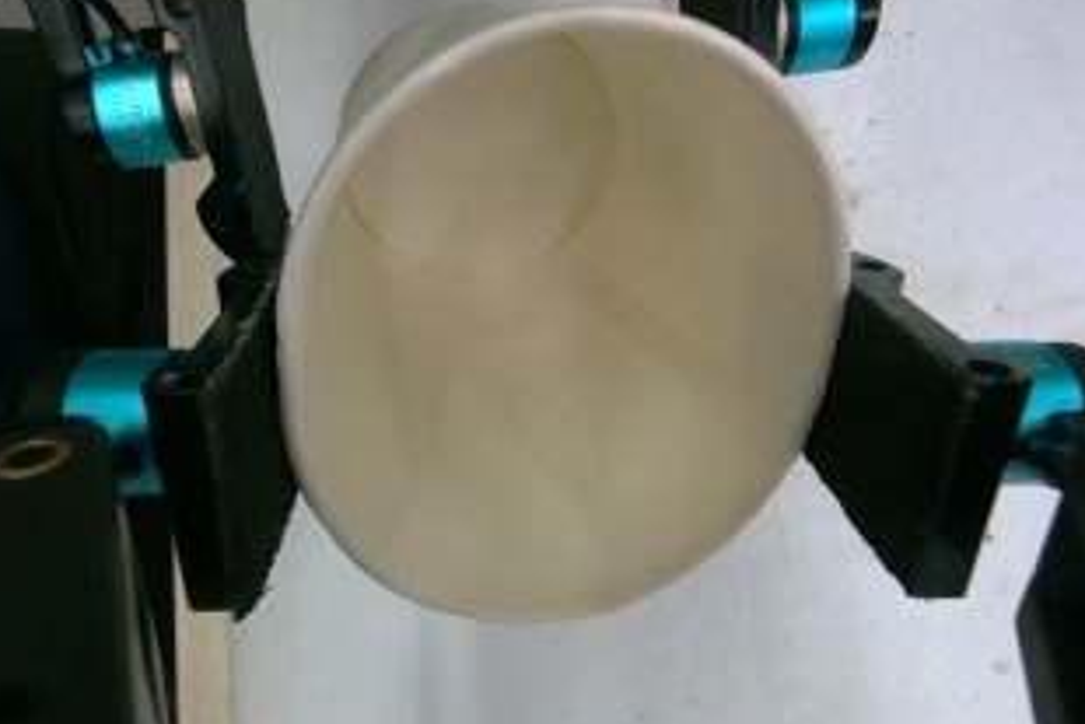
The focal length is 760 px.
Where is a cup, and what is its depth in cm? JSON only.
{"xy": [554, 323], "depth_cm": 13.3}
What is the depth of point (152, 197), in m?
0.32
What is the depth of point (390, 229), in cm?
14.3
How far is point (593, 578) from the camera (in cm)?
9.7
